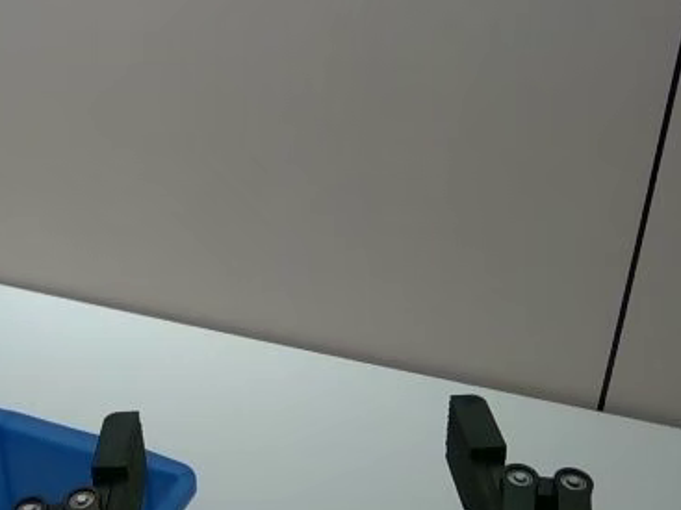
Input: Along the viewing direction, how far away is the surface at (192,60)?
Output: 57.2 cm, roughly.
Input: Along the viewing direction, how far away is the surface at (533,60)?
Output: 50.0 cm, roughly.
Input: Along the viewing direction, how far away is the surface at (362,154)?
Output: 56.3 cm, roughly.
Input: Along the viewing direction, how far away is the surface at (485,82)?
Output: 51.5 cm, roughly.
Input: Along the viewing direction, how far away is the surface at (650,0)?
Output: 46.7 cm, roughly.
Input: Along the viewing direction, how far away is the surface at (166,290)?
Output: 67.1 cm, roughly.
